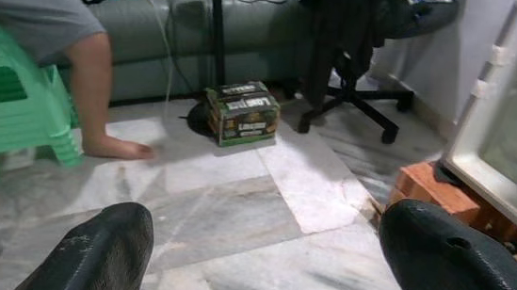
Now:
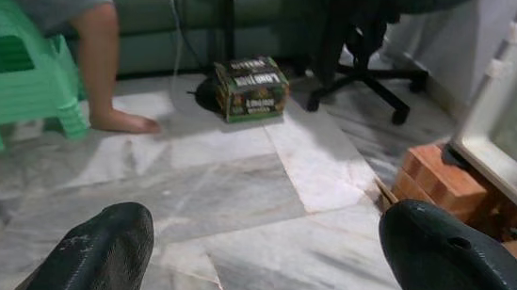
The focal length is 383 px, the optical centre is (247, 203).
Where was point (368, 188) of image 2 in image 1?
[363, 207]
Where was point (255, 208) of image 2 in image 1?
[252, 231]
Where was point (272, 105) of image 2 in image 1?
[264, 128]
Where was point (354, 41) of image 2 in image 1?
[342, 65]
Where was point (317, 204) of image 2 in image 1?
[313, 225]
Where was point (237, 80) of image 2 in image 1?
[229, 104]
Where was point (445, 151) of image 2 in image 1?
[437, 168]
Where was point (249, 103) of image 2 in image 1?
[241, 126]
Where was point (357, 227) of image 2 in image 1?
[354, 246]
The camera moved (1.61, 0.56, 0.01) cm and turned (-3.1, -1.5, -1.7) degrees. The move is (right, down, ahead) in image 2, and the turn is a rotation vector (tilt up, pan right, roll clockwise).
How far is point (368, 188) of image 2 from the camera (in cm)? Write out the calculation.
Same point in image 1: (363, 207)
Lens distortion: small
Without the rotation = (363, 207) rotated by (3.1, 1.5, 1.7) degrees = (374, 190)
Parallax in x = 374 - 368 = 6 px, too small to triangulate
Estimated depth ~ 117.2 cm
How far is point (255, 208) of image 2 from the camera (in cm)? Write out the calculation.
Same point in image 1: (252, 231)
Lens distortion: small
Without the rotation = (252, 231) rotated by (3.1, 1.5, 1.7) degrees = (261, 211)
Parallax in x = 261 - 255 = 6 px, too small to triangulate
Estimated depth ~ 110.1 cm
